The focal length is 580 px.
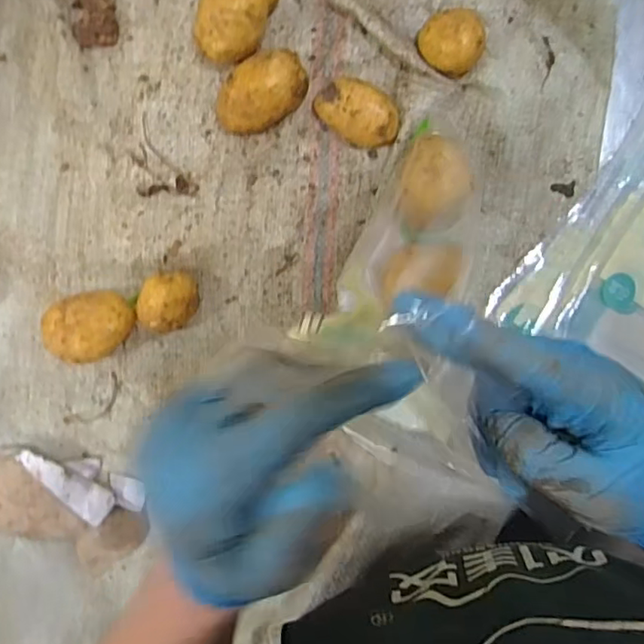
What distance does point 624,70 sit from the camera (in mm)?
460

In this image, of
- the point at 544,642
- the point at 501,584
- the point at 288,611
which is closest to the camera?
the point at 544,642

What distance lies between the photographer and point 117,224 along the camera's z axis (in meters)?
0.490

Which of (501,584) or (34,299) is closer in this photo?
(501,584)

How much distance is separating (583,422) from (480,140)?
0.311m

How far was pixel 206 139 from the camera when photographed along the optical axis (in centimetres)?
47.9

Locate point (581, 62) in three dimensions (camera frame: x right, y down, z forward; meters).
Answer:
(0.212, -0.212, 0.455)

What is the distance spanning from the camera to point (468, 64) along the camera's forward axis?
0.437 meters

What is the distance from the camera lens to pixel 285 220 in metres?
0.485

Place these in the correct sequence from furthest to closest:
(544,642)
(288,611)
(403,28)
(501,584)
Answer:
(288,611)
(403,28)
(501,584)
(544,642)

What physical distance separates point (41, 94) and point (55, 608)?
43.3 cm

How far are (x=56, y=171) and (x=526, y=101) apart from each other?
0.389m

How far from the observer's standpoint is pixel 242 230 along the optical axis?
1.591ft

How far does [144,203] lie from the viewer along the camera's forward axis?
0.488 metres

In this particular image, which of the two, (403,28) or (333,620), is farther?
(403,28)

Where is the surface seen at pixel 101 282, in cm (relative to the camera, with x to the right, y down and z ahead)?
(-18.7, -3.5, 49.8)

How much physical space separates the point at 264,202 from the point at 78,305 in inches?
6.73

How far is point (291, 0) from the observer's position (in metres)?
0.458

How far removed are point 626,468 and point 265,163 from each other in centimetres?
36.1

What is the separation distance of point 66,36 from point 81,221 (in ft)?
0.473

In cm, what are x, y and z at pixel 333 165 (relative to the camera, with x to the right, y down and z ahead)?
(1.0, -13.2, 48.0)

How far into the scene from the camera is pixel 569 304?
0.491 meters

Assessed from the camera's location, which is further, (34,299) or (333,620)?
(34,299)
